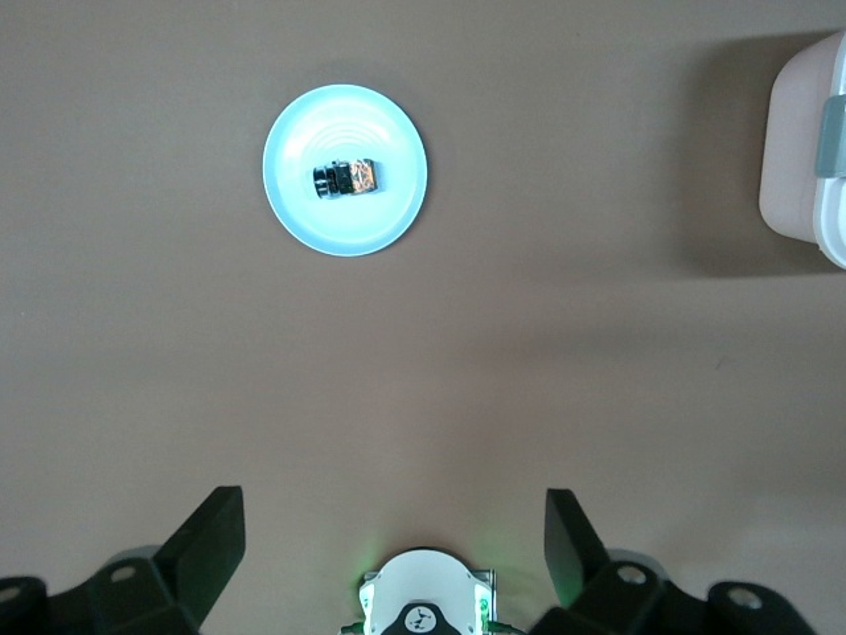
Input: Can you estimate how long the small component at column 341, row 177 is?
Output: The object referred to as the small component at column 341, row 177 is roughly 7 cm long.
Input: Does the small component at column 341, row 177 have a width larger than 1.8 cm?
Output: Yes.
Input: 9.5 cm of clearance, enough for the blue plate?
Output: No.
